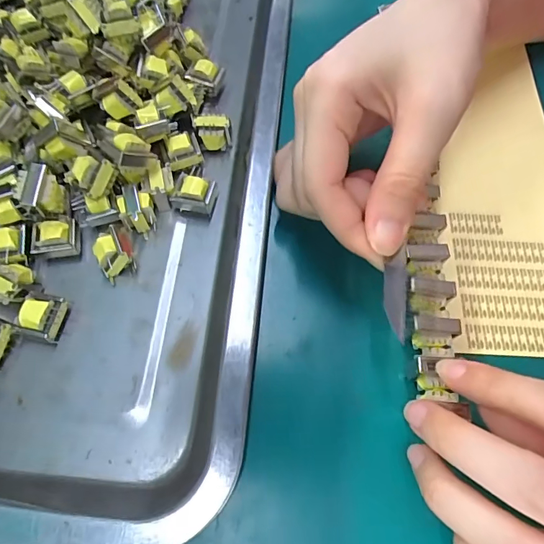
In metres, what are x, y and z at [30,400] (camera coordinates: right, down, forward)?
(-0.105, 0.056, 0.183)

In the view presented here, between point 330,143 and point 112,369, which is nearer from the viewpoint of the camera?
point 330,143

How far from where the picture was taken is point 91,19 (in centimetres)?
22.3

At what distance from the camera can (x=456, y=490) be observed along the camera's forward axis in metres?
0.14

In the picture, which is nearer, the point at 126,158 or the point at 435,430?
the point at 435,430

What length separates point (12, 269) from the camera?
0.19m

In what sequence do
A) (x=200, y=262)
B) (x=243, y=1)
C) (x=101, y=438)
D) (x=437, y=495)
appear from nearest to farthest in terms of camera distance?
(x=437, y=495), (x=101, y=438), (x=200, y=262), (x=243, y=1)

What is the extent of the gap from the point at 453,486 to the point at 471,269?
112 mm

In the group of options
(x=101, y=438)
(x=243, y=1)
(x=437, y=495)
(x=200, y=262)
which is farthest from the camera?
(x=243, y=1)

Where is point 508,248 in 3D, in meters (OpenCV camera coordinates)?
(0.123, -0.012, 0.220)

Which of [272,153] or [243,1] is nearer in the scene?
[272,153]

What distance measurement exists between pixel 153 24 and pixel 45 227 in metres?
0.12

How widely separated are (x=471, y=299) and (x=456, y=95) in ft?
0.32

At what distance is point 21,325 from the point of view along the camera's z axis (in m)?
0.18

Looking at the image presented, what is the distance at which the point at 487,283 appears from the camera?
0.21 meters

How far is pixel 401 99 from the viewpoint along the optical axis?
0.16 metres

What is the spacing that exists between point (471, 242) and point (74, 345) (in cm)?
20.2

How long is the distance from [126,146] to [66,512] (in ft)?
0.49

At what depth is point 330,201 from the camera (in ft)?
0.56

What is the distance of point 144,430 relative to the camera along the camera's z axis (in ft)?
0.59

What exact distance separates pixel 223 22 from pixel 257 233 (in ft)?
0.56

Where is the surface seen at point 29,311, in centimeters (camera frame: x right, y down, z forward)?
(-10.5, 1.7, 18.4)

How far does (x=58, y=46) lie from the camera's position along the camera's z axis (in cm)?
22.4
